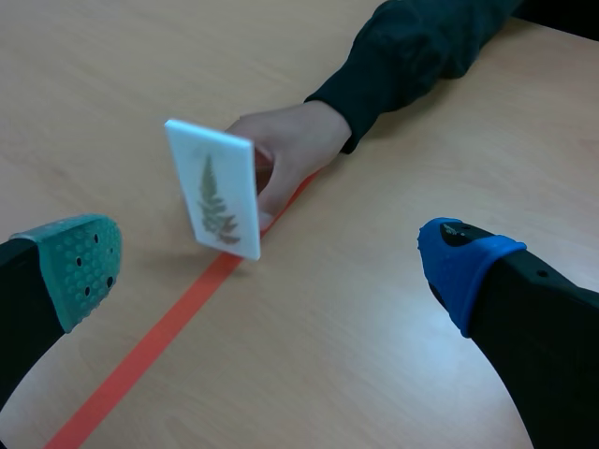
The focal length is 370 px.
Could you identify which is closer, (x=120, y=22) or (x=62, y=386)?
(x=62, y=386)

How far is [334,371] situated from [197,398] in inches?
4.11

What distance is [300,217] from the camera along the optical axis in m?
0.349

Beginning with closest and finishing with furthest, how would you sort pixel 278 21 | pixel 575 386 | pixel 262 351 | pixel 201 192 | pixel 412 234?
pixel 575 386 → pixel 201 192 → pixel 262 351 → pixel 412 234 → pixel 278 21

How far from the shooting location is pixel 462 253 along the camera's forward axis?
9.2 cm

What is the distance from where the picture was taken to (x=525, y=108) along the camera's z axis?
0.418m

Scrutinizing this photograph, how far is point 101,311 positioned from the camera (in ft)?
1.001

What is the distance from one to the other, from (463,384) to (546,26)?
20.00 inches

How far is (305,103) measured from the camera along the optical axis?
1.070 feet

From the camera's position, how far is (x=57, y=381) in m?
0.278

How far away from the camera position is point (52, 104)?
43.8 cm

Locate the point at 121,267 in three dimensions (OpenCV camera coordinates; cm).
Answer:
(-16.5, 4.0, 32.6)

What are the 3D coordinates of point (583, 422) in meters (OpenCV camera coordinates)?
(0.048, 0.035, 0.063)

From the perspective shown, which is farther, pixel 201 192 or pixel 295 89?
pixel 295 89

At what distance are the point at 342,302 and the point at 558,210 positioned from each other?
23.2cm

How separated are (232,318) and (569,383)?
0.264m

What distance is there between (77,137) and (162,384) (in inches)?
11.71

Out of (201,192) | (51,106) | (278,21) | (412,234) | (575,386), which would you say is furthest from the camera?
(278,21)

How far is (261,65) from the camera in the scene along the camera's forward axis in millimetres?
465

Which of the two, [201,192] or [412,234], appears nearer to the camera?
[201,192]

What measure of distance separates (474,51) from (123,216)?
39.4cm

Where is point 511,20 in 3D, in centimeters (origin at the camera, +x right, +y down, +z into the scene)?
(28.8, -28.4, 50.5)

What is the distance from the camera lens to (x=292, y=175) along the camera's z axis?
0.303 meters
